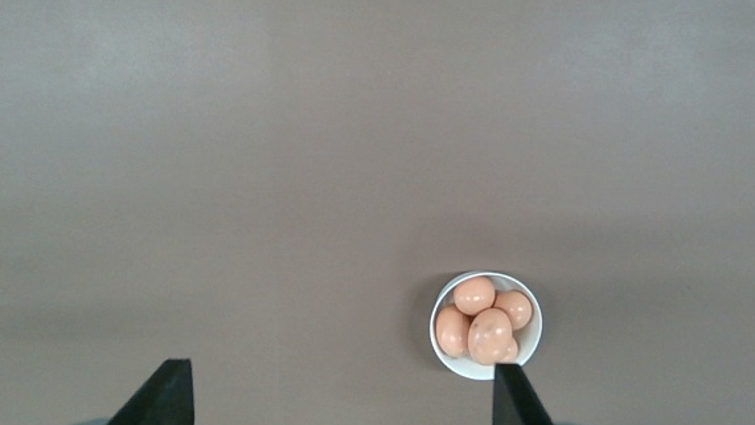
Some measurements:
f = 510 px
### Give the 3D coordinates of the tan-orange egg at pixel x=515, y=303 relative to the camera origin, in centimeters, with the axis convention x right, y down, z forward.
14.1, 12.3, 53.9

